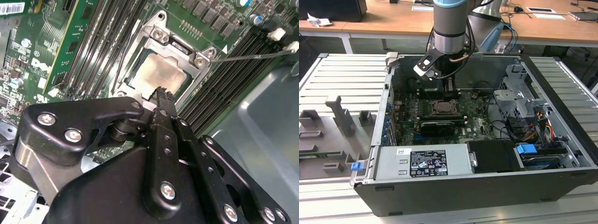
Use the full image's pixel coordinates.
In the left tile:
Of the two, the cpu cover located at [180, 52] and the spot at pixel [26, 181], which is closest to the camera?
The spot at pixel [26, 181]
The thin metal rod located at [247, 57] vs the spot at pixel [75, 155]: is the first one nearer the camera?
No
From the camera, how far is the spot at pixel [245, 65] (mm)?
177 millimetres
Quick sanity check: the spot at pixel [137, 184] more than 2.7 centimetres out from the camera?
Yes
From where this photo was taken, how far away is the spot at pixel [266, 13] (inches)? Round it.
6 inches
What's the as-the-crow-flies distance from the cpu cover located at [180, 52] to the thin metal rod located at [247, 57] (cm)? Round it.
7 centimetres
